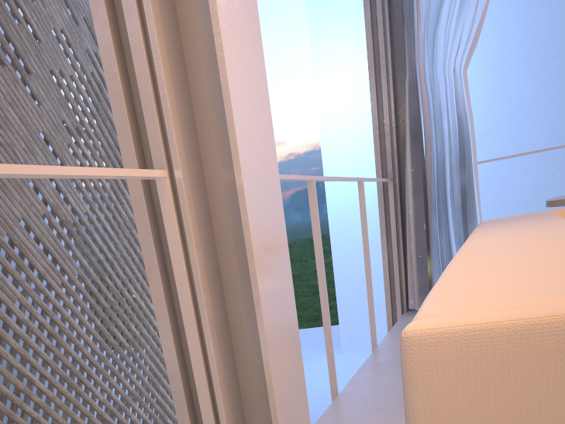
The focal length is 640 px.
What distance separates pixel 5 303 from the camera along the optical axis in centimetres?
287

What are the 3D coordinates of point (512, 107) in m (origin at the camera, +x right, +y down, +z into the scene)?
(2.56, -1.03, 8.50)

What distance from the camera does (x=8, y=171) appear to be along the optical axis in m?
0.60

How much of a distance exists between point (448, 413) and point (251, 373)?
67 centimetres

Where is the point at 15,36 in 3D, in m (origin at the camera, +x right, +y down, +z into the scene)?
(-1.26, -0.76, 3.55)

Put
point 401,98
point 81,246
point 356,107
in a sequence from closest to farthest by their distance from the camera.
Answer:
point 401,98 → point 81,246 → point 356,107

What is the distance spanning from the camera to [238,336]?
947 millimetres

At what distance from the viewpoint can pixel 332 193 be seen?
9132 mm

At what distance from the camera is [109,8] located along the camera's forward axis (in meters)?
0.91

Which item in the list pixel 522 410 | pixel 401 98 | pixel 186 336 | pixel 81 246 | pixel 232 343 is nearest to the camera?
pixel 522 410

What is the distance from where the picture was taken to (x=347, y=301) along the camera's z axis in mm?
9089

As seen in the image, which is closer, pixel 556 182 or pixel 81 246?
pixel 81 246

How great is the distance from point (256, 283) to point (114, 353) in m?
3.26

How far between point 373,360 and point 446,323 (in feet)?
5.27

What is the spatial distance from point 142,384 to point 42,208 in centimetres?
135

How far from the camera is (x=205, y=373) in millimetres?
887

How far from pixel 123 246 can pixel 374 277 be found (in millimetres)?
5168

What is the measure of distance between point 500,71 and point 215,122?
26.6 feet

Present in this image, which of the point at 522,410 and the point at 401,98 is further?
the point at 401,98

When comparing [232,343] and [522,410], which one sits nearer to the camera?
[522,410]

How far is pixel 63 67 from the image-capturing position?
3953 mm

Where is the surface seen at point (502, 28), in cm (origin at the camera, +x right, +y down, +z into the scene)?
(235, -177, 855)

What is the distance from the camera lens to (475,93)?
339 inches
